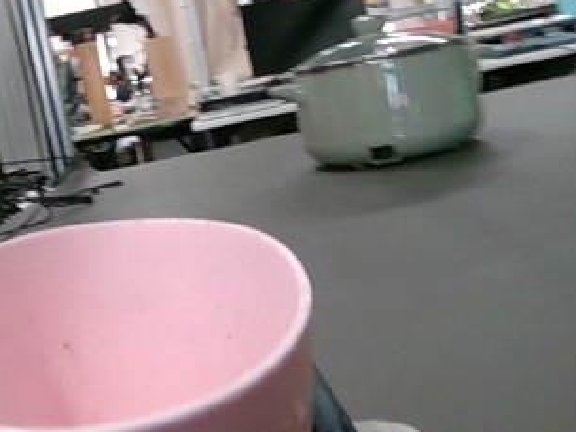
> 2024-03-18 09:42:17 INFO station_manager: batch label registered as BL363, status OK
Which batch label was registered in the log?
BL363
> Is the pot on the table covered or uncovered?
The pot is covered with its lid.
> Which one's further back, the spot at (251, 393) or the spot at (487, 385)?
The farther one is the spot at (487, 385).
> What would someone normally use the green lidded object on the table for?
Cooking food
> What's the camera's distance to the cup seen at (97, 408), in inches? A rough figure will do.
I'd estimate 6 in.
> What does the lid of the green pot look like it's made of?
The lid looks like it is made of clear glass.
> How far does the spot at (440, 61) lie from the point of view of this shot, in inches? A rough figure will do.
The camera is 37 in from the spot at (440, 61).
